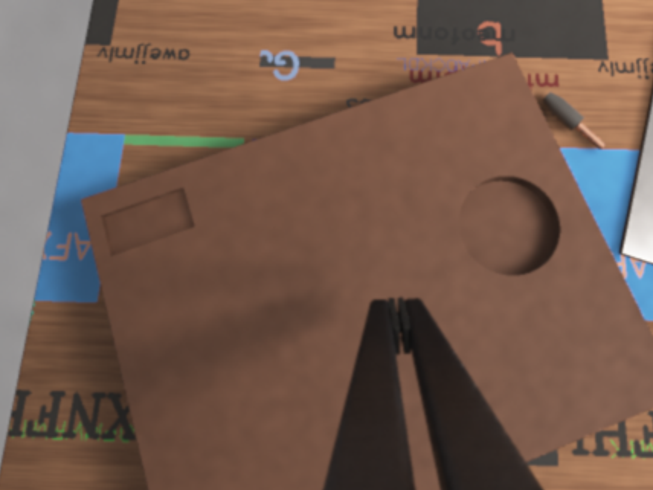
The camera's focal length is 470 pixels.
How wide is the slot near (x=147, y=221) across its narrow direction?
1.9 cm
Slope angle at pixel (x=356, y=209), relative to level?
0°
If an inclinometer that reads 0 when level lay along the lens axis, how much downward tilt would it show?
80°
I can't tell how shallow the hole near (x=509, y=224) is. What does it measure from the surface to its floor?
0.8 cm
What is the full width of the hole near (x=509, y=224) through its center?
4.3 cm
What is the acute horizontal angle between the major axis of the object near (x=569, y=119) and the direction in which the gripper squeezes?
49°
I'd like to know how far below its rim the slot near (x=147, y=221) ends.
0.3 cm
